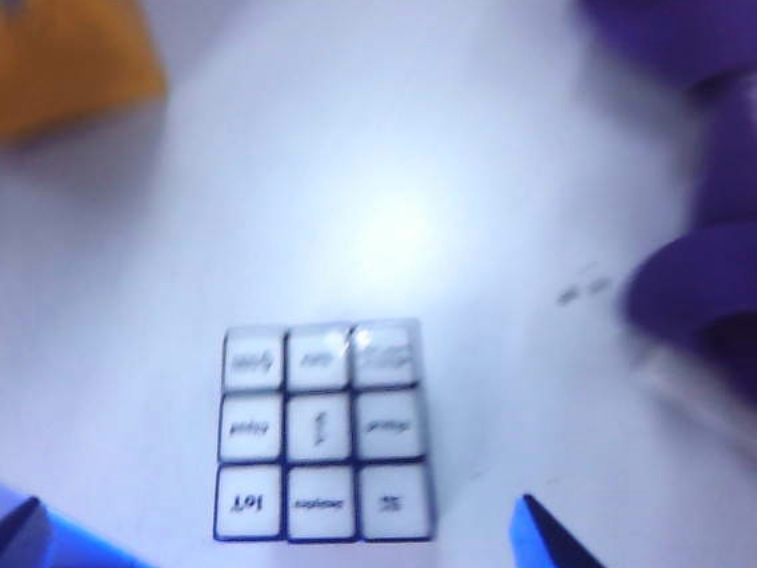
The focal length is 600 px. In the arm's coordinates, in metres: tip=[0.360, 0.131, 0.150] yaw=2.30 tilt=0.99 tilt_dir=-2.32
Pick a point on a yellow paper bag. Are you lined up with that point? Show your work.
Yellow paper bag: at (35, 38)
Where the gripper would land if it went straight down: (338, 523)
Offset right in the picture ≈ -0.124 m
Offset up in the picture ≈ 0.174 m
Picture right, in the arm's axes = (cos(yaw), sin(yaw)) = (cos(2.30), sin(2.30)) = (-0.666, 0.746)
Picture up, in the arm's axes = (-sin(yaw), cos(yaw)) = (-0.746, -0.666)
Move = offset right · picture right + offset up · picture up = -0.124 · (-0.666, 0.746) + 0.174 · (-0.746, -0.666) = (-0.047, -0.208) m
Target = tip + move = (0.360, 0.131) + (-0.047, -0.208) = (0.313, -0.077) m
Length of the move = √((-0.047)² + (-0.208)²) = 0.213 m
Lined up (within 0.02 m)? 0.213 ≥ 0.02, so no
